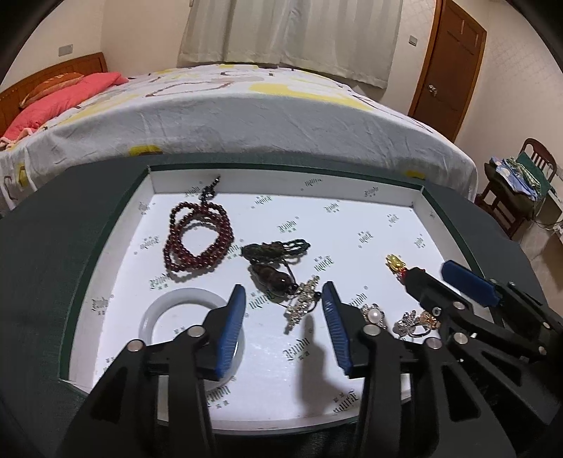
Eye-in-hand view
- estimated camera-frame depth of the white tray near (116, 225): 5.5 inches
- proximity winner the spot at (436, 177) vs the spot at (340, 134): the spot at (340, 134)
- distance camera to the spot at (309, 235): 7.7 inches
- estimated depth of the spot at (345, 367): 2.6 inches
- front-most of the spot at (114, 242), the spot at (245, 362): the spot at (245, 362)
